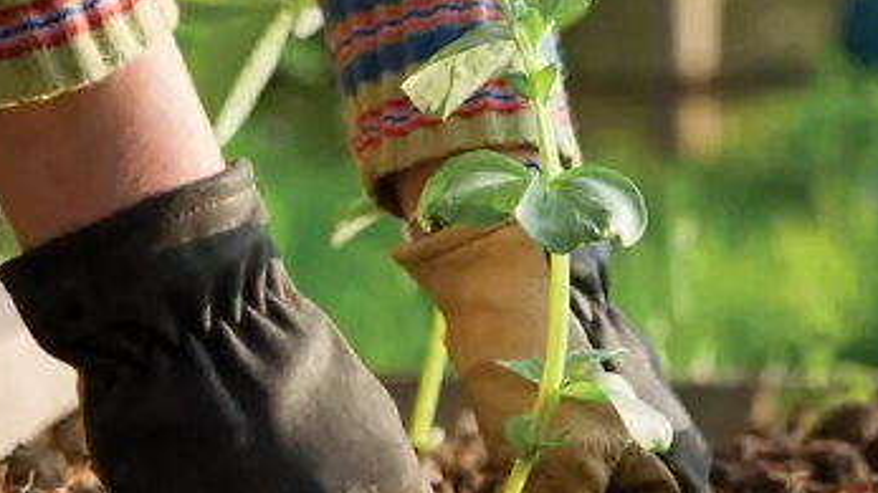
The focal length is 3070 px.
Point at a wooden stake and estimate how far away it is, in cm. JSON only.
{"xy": [697, 21], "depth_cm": 405.9}
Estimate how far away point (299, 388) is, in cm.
99.6
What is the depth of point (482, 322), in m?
1.107
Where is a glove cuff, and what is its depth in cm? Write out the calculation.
Pixel: (148, 269)
Edges: (21, 317), (266, 226)
Size in the image = sqrt((266 - 21)^2 + (317 - 226)^2) = 261 px
Physical size ≈ 8.4 cm
Distance from the camera = focal length * physical size / size in the image = 3070 * 8.4 / 261 = 98.8 cm
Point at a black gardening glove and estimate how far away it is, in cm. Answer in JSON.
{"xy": [228, 395], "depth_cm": 98.8}
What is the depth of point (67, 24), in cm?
97.3
